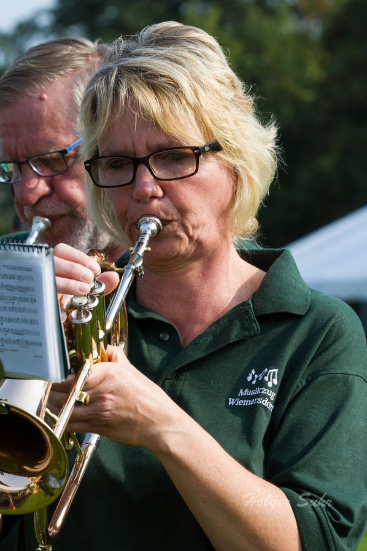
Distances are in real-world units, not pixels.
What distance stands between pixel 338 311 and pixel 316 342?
0.18 m

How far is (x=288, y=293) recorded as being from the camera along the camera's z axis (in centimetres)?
476

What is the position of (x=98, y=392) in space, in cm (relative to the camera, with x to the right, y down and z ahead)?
(-16, 22, 386)

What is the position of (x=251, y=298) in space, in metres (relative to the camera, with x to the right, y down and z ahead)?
(0.16, 0.06, 4.78)

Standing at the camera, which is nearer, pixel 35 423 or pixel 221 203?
pixel 35 423

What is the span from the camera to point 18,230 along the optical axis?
791cm

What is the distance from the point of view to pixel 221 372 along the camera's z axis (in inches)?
180

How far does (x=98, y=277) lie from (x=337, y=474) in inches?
27.4

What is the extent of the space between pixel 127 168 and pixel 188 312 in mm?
405

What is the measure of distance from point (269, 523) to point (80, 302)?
0.58 m

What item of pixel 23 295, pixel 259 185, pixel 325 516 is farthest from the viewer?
pixel 259 185

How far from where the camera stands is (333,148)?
56.6 metres

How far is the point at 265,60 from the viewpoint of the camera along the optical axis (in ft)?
206

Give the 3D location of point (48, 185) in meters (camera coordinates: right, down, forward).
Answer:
(-0.43, -0.29, 6.44)

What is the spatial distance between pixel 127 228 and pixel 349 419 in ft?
2.64

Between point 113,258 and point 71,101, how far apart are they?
601 millimetres

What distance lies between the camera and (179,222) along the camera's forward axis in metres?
4.69

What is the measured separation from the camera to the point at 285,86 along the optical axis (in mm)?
61662

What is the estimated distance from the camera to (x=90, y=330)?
3.97 m

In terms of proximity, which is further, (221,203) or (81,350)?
(221,203)

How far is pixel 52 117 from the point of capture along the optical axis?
6456 millimetres

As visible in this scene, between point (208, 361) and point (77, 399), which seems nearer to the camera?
point (77, 399)

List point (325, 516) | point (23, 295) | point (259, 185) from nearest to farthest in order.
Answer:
point (23, 295), point (325, 516), point (259, 185)
